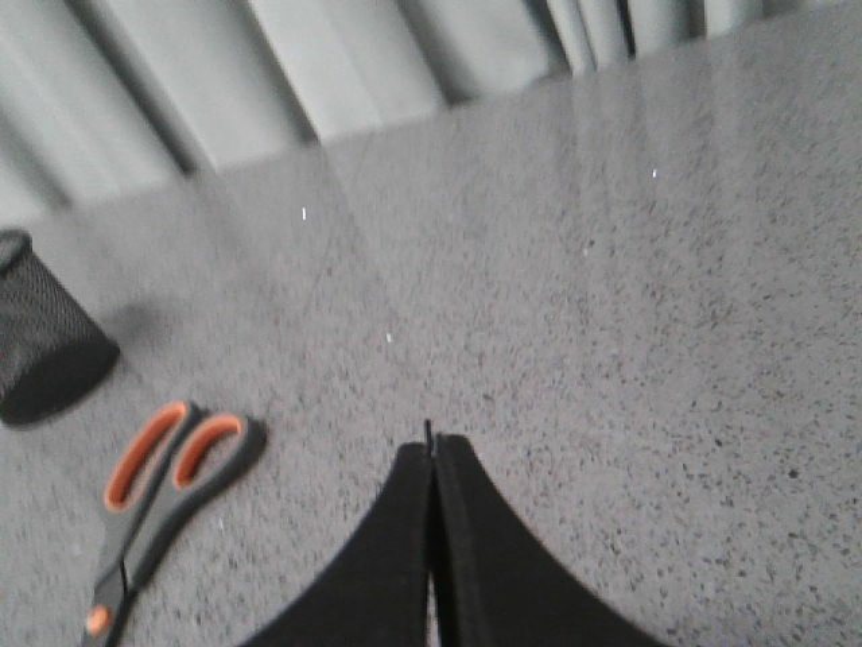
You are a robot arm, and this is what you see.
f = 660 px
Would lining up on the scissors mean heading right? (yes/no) no
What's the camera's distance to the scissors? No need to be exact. about 31 centimetres
